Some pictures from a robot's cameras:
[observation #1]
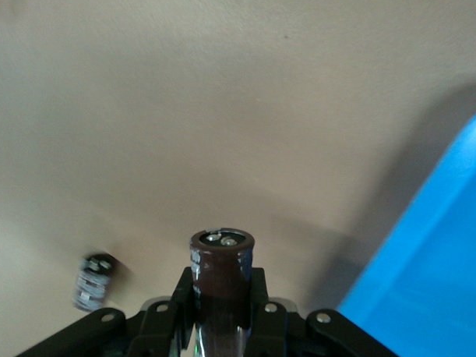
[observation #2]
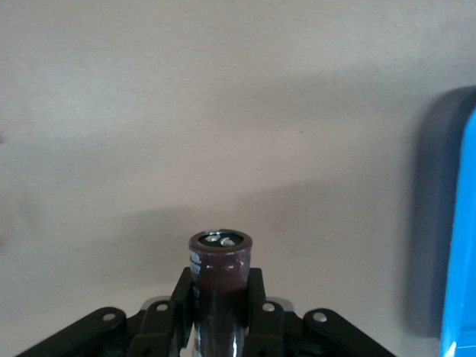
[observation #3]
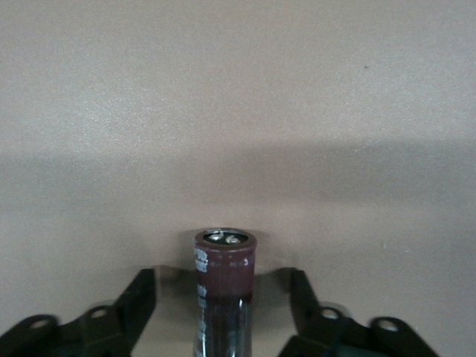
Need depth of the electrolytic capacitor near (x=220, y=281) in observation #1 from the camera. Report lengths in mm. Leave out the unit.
124
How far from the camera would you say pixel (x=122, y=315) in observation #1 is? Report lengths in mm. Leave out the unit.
112
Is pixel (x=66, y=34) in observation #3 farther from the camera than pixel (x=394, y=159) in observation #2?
No.
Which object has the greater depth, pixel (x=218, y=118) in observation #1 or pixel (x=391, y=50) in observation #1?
pixel (x=218, y=118) in observation #1
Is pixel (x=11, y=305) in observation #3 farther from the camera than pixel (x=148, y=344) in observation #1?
Yes.
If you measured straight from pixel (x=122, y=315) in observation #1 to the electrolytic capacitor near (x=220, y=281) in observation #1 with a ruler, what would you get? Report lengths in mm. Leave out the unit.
39
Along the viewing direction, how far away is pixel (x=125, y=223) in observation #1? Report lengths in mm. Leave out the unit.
260
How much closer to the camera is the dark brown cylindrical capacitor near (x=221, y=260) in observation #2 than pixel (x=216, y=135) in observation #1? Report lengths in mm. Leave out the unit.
86
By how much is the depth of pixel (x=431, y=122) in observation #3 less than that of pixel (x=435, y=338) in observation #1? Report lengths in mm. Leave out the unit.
51
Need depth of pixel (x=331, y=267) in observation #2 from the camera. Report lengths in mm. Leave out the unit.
249
